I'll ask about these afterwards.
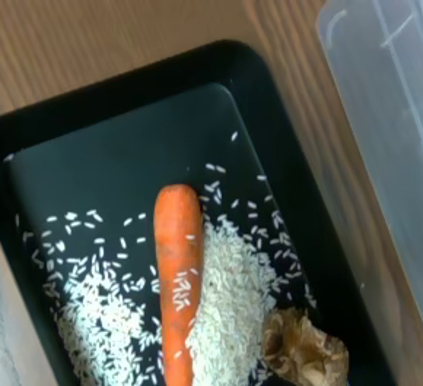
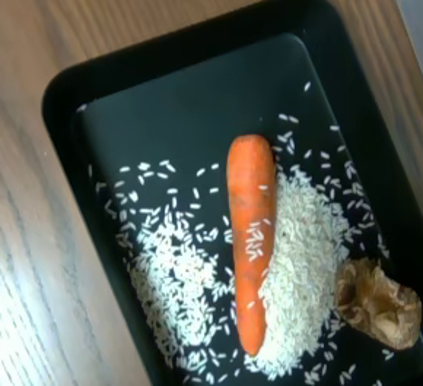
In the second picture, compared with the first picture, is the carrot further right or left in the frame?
right

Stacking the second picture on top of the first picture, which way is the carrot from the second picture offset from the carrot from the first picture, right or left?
right

